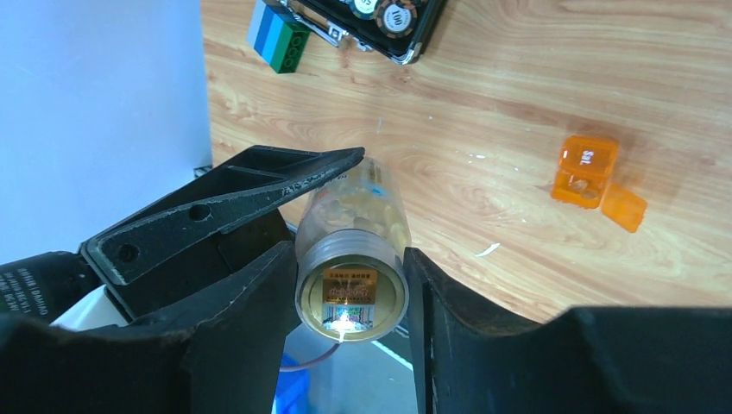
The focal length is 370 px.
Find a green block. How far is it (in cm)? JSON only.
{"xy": [293, 34], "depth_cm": 46.7}
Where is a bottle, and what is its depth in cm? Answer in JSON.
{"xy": [354, 237], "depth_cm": 13.2}
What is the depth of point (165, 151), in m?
0.719
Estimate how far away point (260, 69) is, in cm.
56.2
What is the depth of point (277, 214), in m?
0.236
